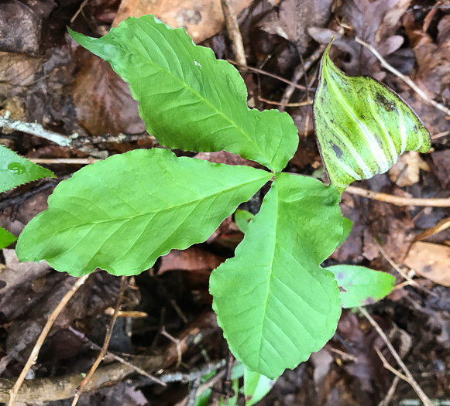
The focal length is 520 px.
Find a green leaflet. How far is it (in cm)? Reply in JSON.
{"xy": [135, 211], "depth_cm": 23.3}
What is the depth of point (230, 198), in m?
0.246
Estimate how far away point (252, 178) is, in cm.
25.1
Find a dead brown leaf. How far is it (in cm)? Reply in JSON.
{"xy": [104, 100], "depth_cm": 31.7}
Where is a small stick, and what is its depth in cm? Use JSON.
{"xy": [43, 337], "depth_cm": 29.2}
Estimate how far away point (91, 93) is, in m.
0.316
